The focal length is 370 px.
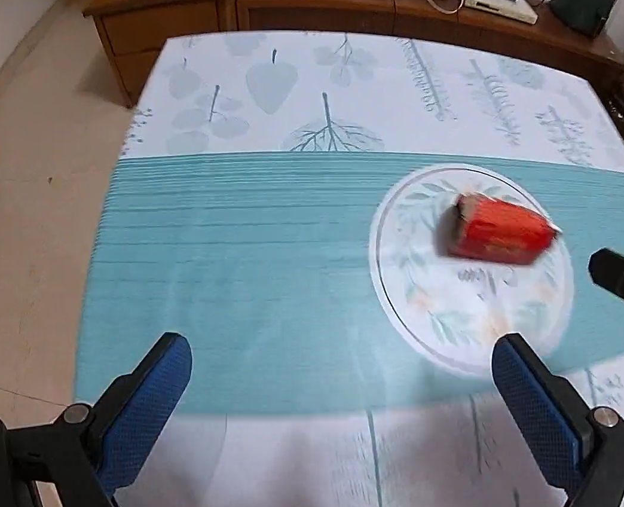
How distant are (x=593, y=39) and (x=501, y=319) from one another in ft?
5.699

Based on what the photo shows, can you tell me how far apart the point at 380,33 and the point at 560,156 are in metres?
0.992

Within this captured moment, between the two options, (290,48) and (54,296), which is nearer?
(290,48)

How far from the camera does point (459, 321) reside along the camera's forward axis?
27.2 cm

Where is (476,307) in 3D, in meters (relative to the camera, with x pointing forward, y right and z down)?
(0.277, 0.133, 0.045)

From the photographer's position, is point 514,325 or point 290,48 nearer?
point 514,325

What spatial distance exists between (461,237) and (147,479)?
11.96 inches

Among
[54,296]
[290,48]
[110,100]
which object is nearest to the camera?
[290,48]

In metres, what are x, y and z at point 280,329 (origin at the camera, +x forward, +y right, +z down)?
(0.266, -0.023, 0.056)

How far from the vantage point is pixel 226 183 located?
316mm

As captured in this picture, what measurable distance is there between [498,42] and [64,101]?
182.4 centimetres

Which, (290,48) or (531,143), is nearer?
(531,143)

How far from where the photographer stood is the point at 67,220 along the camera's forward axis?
1.033 metres

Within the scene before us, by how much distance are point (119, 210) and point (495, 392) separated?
13.91 inches

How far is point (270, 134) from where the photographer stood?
34.2 centimetres

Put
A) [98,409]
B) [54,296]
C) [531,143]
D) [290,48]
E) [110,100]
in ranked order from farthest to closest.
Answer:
[110,100], [54,296], [290,48], [531,143], [98,409]

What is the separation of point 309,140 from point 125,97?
1205mm

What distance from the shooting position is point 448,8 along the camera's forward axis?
3.326 ft

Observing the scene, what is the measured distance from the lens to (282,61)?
0.391 meters

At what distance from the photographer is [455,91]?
0.386 metres

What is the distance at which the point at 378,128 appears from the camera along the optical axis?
35.1 centimetres

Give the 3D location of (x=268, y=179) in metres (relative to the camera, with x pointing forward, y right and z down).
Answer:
(0.319, -0.039, -0.065)

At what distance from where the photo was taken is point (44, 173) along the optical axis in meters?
1.108
